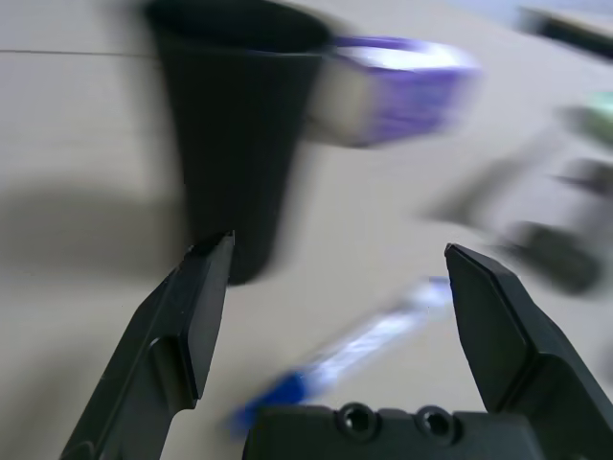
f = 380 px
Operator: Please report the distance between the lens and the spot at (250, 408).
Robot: 15.7 centimeters.
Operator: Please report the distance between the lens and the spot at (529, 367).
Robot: 7.9 centimeters.
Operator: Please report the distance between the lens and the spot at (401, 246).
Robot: 24.4 centimeters.
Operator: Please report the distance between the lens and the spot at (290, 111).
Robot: 13.8 centimeters.
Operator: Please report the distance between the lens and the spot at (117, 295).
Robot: 19.4 centimeters.
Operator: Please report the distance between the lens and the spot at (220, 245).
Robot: 11.4 centimeters.
